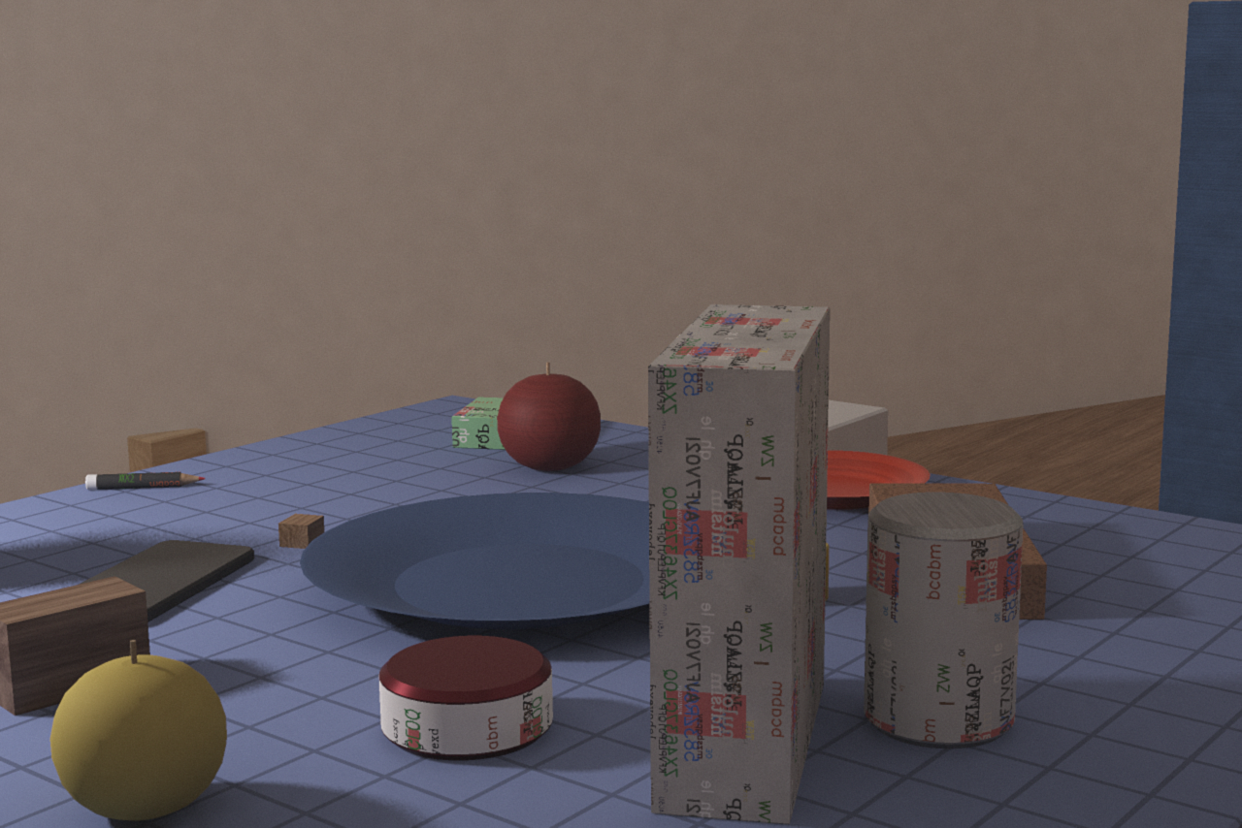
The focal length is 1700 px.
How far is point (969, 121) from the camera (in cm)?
438.9
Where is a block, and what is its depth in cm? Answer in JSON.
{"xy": [66, 639], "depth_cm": 88.4}
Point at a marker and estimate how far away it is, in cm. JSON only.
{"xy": [139, 480], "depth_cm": 130.7}
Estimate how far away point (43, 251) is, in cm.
331.6
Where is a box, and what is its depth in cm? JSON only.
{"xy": [737, 558], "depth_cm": 72.0}
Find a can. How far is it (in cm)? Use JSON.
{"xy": [466, 697], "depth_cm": 80.2}
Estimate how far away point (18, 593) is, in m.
1.065
